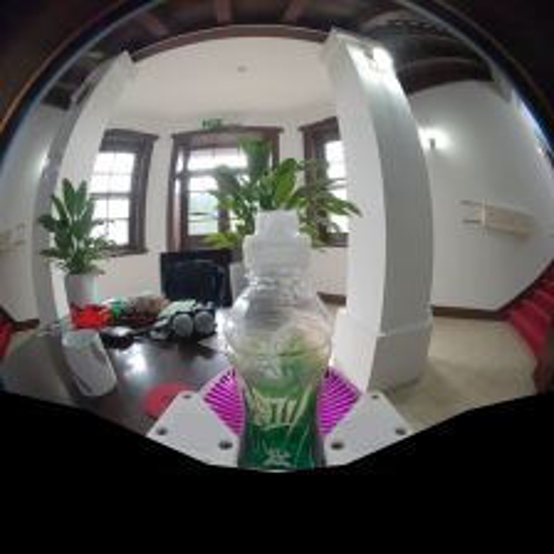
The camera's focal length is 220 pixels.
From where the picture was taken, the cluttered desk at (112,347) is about 37 centimeters away.
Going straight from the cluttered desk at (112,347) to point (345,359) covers 144 centimeters.
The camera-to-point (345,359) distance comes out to 143 centimeters.
